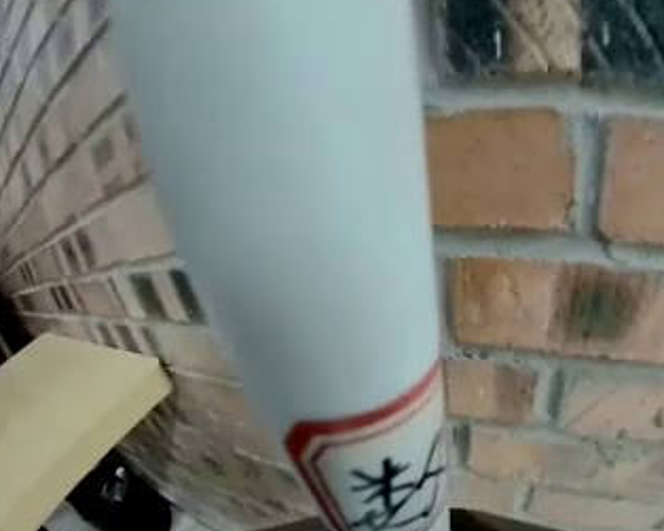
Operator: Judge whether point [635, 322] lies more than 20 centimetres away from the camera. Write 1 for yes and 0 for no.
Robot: 0
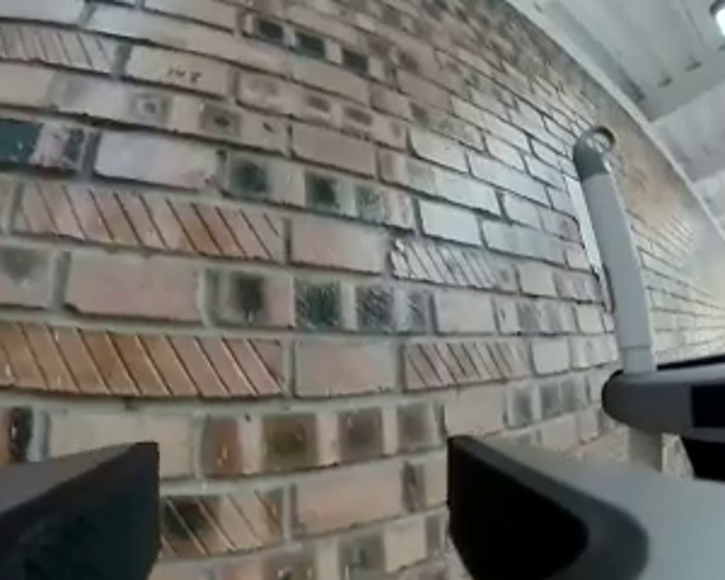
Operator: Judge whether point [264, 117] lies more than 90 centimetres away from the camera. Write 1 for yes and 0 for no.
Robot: 0
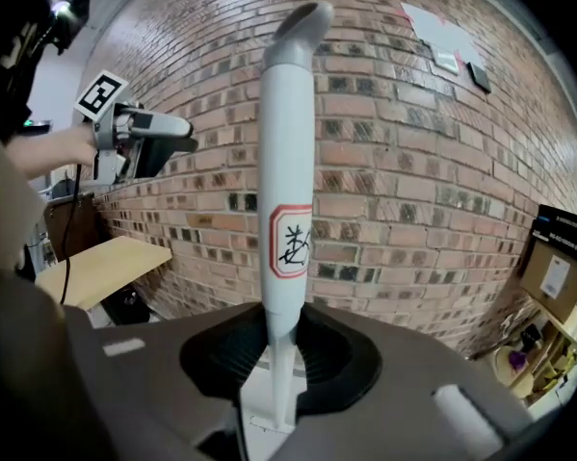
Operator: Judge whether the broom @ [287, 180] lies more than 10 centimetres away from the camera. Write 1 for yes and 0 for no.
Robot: 0
